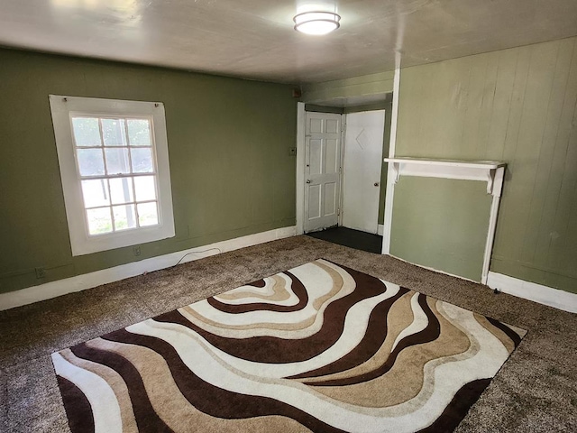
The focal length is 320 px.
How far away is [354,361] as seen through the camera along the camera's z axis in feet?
7.55

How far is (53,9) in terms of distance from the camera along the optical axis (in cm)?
194

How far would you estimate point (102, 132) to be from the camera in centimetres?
339

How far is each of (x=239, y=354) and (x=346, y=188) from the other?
409 cm

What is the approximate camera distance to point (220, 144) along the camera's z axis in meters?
4.33

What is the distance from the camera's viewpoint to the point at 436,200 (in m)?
3.73

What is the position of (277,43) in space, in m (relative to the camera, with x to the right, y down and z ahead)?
(-0.10, -1.46, 2.71)

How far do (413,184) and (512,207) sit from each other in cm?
106

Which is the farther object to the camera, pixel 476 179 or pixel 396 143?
pixel 396 143

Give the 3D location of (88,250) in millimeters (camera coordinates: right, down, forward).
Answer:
(-2151, 364, 3441)

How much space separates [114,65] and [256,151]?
2.03 meters

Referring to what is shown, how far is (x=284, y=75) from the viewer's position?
13.6 feet

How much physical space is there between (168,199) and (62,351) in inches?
77.3

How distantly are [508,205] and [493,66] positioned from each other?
1.37 metres

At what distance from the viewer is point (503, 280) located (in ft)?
10.9

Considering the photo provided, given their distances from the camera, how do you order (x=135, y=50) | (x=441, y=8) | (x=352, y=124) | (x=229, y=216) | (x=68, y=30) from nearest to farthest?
(x=441, y=8) < (x=68, y=30) < (x=135, y=50) < (x=229, y=216) < (x=352, y=124)

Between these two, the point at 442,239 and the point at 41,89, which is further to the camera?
the point at 442,239

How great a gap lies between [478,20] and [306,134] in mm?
3193

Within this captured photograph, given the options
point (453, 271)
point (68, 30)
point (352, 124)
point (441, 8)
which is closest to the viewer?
point (441, 8)

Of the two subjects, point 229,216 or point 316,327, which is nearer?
point 316,327

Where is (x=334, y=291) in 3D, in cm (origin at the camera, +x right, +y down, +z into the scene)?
(49, 79, 336)

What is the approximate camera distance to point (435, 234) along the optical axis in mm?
3797

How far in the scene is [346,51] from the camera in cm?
299
